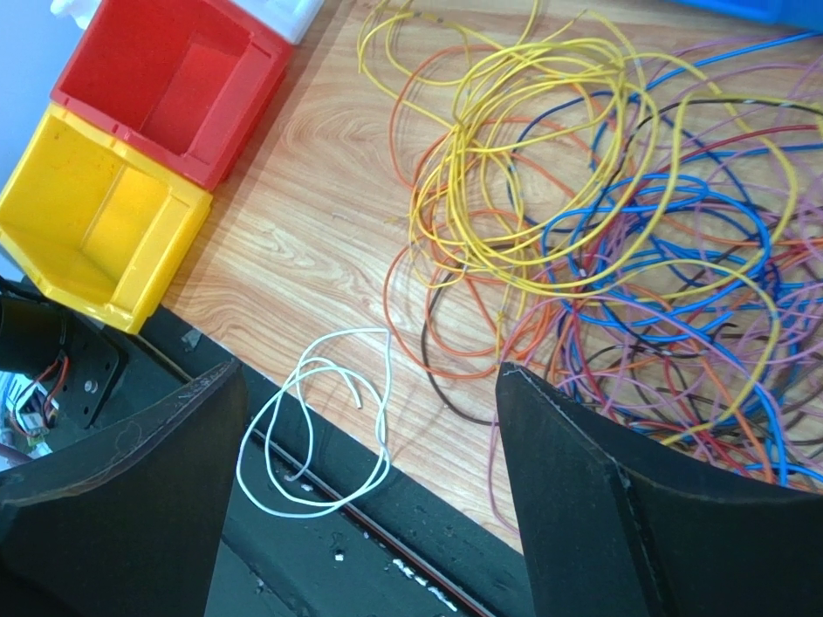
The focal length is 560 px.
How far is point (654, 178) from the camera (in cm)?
26.5
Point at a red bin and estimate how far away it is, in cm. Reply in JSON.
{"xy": [174, 71], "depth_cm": 51.9}
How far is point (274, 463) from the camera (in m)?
0.353
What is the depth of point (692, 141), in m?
0.269
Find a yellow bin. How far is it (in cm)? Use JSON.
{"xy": [96, 216], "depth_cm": 52.1}
